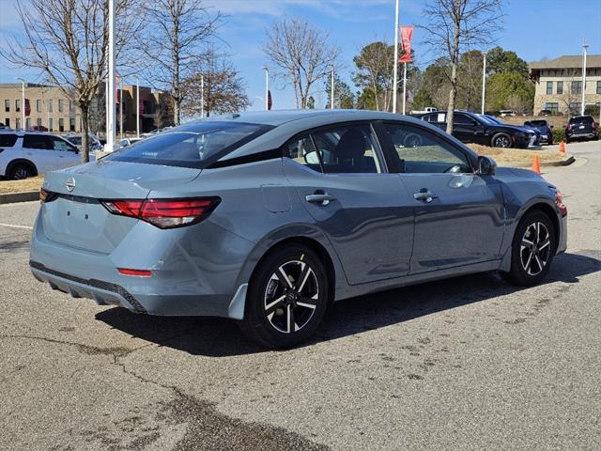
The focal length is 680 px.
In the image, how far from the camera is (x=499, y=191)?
605cm

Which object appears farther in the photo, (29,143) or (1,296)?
(29,143)

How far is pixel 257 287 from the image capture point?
14.5 feet

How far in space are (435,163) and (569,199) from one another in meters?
8.72

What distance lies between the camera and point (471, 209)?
577 centimetres

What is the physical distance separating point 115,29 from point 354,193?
1237 centimetres

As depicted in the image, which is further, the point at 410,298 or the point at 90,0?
the point at 90,0

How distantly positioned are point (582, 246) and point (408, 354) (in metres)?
5.01

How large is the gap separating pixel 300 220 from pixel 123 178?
3.89ft

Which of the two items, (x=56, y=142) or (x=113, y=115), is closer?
(x=113, y=115)

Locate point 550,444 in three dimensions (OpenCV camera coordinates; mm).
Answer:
(1233, 1080, 3348)

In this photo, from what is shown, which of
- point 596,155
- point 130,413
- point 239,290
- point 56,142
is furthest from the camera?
point 596,155

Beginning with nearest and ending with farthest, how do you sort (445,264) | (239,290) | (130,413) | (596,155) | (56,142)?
(130,413) → (239,290) → (445,264) → (56,142) → (596,155)

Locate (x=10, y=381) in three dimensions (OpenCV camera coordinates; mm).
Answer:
(-1747, 937, 4098)

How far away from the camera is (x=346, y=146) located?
17.0 feet

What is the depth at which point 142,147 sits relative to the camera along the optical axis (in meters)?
5.17

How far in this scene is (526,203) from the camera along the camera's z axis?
20.5ft

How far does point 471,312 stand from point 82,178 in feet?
10.8

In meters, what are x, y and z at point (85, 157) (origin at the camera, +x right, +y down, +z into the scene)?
(-6.12, -1.94, 19.38)

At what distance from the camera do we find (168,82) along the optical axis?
24141 mm

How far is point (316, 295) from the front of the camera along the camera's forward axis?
15.7 ft

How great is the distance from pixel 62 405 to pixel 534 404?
2632mm

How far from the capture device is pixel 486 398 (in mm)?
3889
